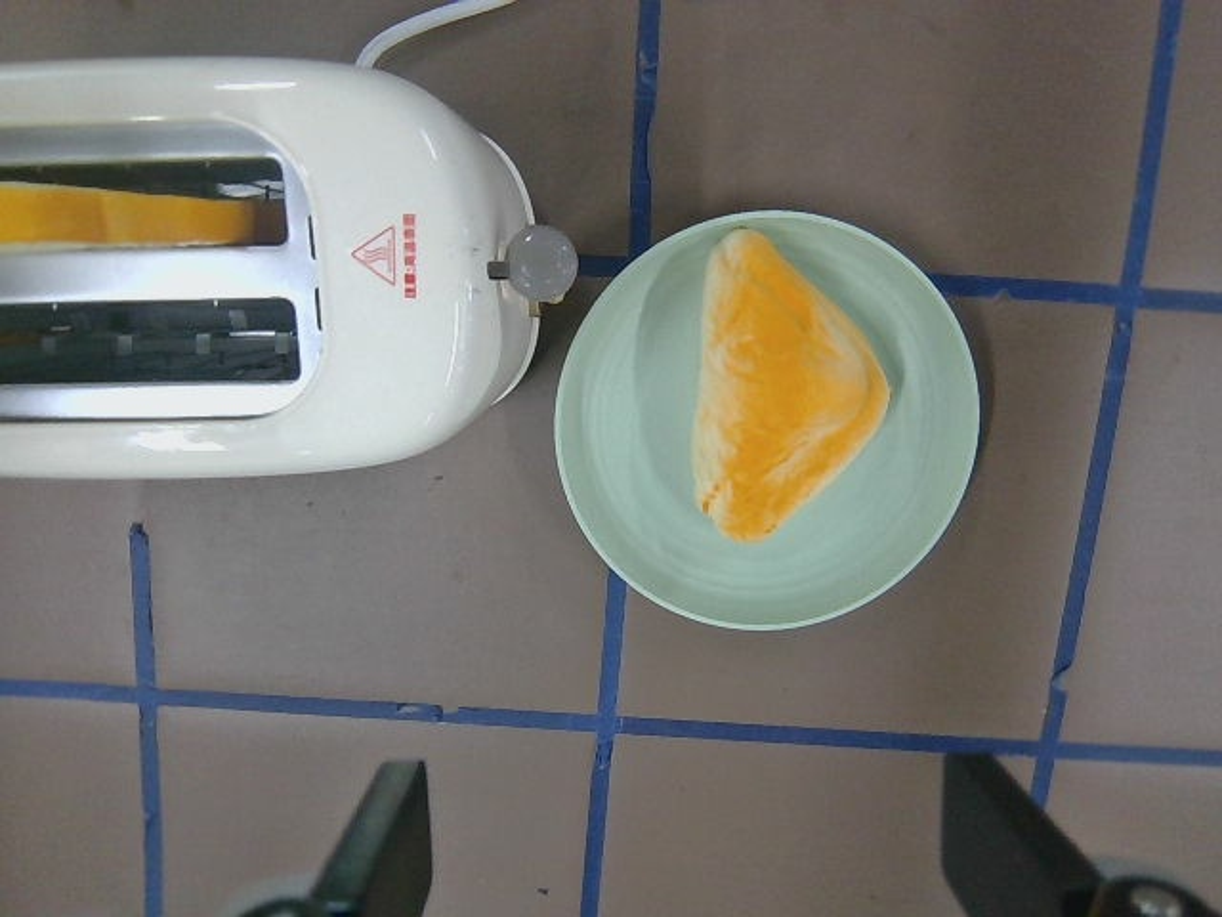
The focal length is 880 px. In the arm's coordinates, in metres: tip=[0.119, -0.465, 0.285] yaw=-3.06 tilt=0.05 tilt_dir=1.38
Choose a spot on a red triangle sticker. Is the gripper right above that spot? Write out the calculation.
Red triangle sticker: at (375, 253)
Spot straight below the gripper: (648, 493)
Gap right in the picture: about -0.085 m
Gap up in the picture: about 0.105 m
Picture right, in the arm's axes = (cos(yaw), sin(yaw)) = (cos(-3.06), sin(-3.06)) = (-0.997, -0.082)
Picture up, in the arm's axes = (-sin(yaw), cos(yaw)) = (0.082, -0.997)
Move = gap right * picture right + gap up * picture up = -0.085 * (-0.997, -0.082) + 0.105 * (0.082, -0.997) = (0.093, -0.098) m
Goal = tip + move = (0.119, -0.465) + (0.093, -0.098) = (0.212, -0.563) m
Distance to move = sqrt(0.093^2 + (-0.098)^2) = 0.135 m
Lined up (within 0.02 m)? 0.135 >= 0.02, so no
